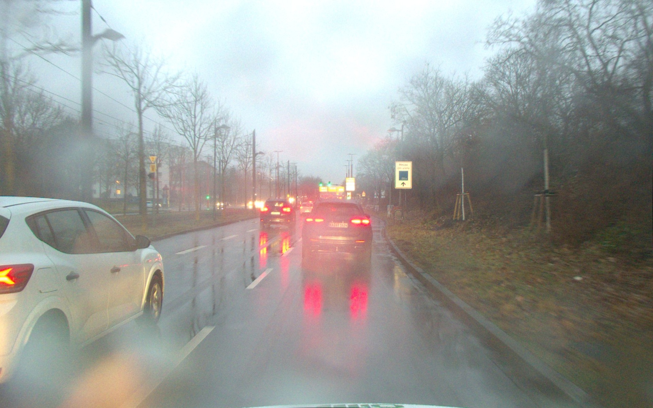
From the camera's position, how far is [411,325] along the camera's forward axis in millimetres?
35589

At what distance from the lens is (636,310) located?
6.93 metres

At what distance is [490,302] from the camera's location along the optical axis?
8166 mm

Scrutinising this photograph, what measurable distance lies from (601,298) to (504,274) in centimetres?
318

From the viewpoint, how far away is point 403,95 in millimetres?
35773

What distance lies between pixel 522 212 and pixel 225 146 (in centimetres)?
2767

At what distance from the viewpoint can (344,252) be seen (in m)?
13.6

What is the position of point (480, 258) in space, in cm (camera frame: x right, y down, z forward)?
(368, 138, 1363)

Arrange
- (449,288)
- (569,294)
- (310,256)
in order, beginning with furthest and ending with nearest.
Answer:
1. (310,256)
2. (449,288)
3. (569,294)

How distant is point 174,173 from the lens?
28.1 metres

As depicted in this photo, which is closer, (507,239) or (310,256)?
(310,256)

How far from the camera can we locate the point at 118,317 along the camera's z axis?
5.26m

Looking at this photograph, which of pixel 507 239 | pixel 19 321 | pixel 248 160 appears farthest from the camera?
pixel 248 160

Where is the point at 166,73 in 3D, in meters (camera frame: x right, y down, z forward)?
(-6.76, -4.94, 22.44)

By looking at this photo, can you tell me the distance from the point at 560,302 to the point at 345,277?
6296 mm

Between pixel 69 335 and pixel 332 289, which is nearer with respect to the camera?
pixel 69 335

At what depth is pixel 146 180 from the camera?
27.8 metres

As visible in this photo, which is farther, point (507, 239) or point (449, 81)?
point (449, 81)

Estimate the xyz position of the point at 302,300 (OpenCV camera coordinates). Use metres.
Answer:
(-0.72, 2.34, 13.54)

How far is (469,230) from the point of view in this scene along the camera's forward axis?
800 inches

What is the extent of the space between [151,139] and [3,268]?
2542 cm

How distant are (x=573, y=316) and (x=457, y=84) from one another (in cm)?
2981

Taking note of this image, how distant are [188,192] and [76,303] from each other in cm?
2469
